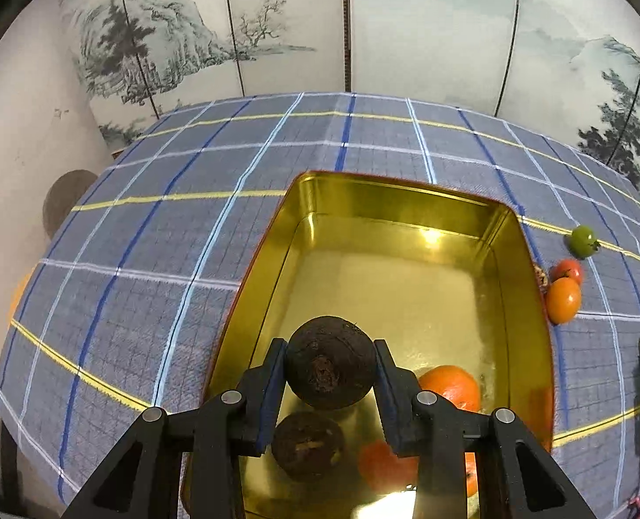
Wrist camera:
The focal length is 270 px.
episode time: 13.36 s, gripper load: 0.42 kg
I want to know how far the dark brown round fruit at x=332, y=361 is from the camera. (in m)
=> Around 0.098 meters
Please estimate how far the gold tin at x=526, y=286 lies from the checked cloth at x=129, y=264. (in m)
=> Around 0.342 meters
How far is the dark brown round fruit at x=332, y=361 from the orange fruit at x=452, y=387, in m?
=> Around 0.069 meters
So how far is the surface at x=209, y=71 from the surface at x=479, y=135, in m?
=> Around 1.069 meters
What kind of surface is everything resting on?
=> A blue-grey checked cloth
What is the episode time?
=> The episode time is 13.36 s.
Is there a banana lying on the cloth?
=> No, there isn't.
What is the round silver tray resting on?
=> The tray is gold and rectangular; it's on a checked cloth.
